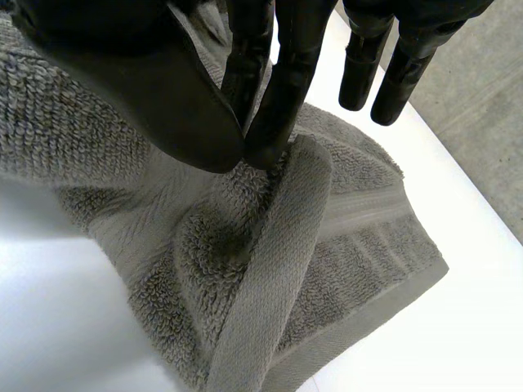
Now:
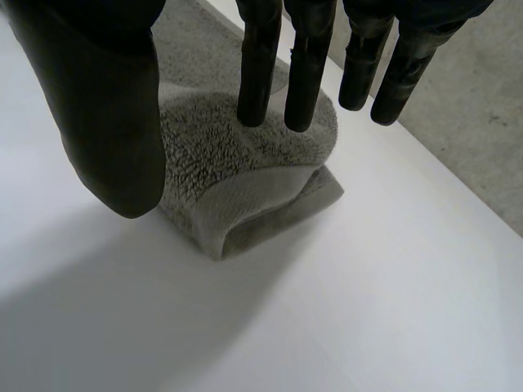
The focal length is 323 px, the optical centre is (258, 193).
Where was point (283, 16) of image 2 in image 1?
[429, 128]
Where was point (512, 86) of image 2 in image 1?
out of view
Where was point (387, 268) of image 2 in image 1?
out of view
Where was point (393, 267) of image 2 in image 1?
out of view
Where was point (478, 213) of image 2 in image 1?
out of view
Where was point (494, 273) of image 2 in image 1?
out of view
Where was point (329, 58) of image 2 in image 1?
[472, 183]
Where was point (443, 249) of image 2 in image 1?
out of view
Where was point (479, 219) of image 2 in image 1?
out of view
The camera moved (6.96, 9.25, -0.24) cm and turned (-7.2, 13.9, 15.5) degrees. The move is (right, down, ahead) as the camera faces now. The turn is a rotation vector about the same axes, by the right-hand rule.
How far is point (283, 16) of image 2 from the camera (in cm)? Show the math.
Same point in image 1: (429, 128)
Lens distortion: small
Without the rotation = (429, 128) rotated by (7.2, -13.9, -15.5) degrees = (317, 60)
Parallax in y = 60 - 16 = 44 px
Pixels from centre = 60 - 193 = -133 px
Depth = (focal length × move down - pixels from centre × move ahead) / parallax = (323 × 9.25 - (-133) × (-0.24)) / 44 = (2987.75 - 31.92) / 44 = 2955.83 / 44 = 67.2 cm
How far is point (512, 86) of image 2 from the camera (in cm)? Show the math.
Same point in image 1: out of view, so can't triangulate
Estimated depth ≈ 51.2 cm
